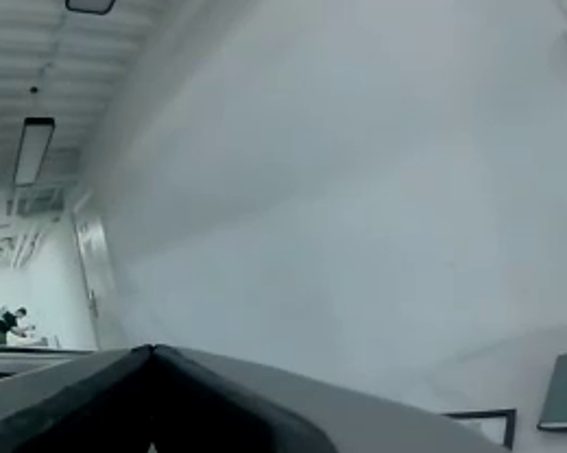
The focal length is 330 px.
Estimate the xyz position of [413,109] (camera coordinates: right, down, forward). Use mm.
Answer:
(378, -314, 936)

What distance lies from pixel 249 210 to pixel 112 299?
6.964 feet

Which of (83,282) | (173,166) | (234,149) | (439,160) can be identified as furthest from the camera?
(83,282)

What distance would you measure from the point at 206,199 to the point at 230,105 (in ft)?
1.596

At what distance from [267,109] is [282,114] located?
0.080m

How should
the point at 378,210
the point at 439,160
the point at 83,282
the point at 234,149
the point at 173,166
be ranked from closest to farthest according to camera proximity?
the point at 439,160 < the point at 378,210 < the point at 234,149 < the point at 173,166 < the point at 83,282

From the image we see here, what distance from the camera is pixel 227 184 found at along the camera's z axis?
1497mm

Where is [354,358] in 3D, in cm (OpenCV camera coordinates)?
(26.5, 46.1, 120.1)

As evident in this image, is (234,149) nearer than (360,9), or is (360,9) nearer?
(360,9)

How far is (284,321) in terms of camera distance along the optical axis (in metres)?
1.401

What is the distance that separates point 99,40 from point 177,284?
5.284 feet

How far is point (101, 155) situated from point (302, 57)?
2.149 meters

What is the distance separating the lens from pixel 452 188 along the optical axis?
91.2 centimetres

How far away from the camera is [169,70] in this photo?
1.653 metres

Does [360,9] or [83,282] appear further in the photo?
[83,282]

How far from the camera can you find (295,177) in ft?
4.103

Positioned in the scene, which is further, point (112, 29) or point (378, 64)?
point (112, 29)

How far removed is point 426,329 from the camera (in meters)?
1.017

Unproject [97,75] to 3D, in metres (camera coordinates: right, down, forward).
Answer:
(-1.234, -1.071, 1.877)

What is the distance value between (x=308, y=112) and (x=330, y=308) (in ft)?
2.294

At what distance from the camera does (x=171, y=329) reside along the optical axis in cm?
208.9

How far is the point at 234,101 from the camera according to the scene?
54.08 inches

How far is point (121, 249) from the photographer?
2464 millimetres
